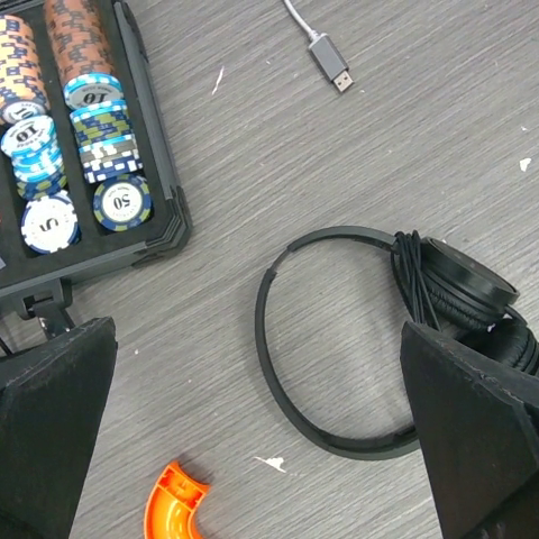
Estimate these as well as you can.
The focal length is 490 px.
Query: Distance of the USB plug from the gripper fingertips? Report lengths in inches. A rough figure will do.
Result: 12 inches
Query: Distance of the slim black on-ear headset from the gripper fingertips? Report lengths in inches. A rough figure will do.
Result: 7 inches
